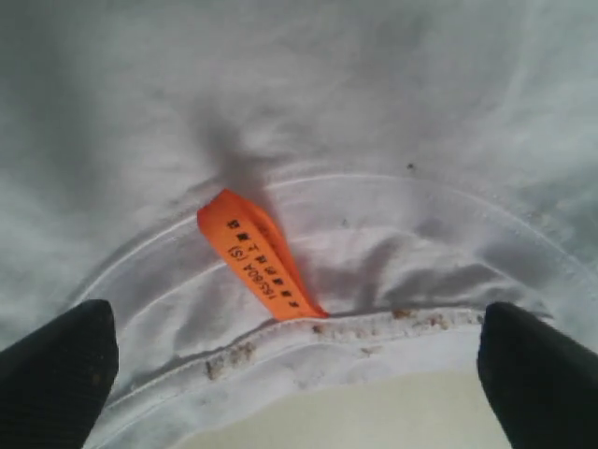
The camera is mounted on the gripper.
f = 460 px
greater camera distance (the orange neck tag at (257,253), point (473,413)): point (473,413)
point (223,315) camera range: 14.6 cm
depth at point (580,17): 12.2 cm
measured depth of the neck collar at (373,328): 14.2 cm
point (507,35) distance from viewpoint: 12.3 cm
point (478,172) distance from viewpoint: 13.4 cm
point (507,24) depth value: 12.2 cm
